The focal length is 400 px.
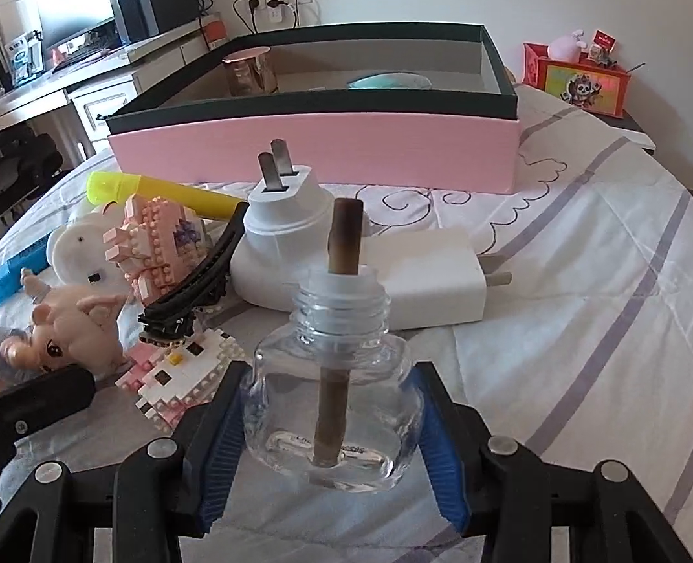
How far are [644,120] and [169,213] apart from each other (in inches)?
66.43

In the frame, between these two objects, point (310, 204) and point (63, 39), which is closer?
point (310, 204)

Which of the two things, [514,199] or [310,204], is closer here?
[310,204]

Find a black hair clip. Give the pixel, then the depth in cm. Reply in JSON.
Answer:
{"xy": [194, 296], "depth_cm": 14.1}

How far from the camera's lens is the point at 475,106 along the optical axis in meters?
0.186

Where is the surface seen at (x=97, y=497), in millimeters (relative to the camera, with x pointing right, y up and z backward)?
(-50, -44, -60)

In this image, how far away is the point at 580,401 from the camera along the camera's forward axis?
123 mm

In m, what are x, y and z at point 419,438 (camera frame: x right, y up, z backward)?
(0.018, -0.039, -0.093)

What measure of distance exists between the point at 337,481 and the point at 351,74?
40.4cm

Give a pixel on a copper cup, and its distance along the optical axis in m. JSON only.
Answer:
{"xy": [249, 72], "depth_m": 0.321}

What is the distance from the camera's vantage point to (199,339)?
0.135 m

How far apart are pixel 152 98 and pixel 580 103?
1.228m

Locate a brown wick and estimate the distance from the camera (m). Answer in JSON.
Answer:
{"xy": [333, 399], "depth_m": 0.089}

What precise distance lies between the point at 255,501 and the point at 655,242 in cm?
22.8

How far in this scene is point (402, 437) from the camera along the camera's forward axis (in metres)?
0.090

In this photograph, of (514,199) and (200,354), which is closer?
(200,354)

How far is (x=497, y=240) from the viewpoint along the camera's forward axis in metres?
0.188

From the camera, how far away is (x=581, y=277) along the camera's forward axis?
163 millimetres

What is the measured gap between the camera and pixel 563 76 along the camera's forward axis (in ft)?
3.174

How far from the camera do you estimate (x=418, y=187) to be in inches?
8.97

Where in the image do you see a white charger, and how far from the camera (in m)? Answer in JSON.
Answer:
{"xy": [440, 283], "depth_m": 0.147}
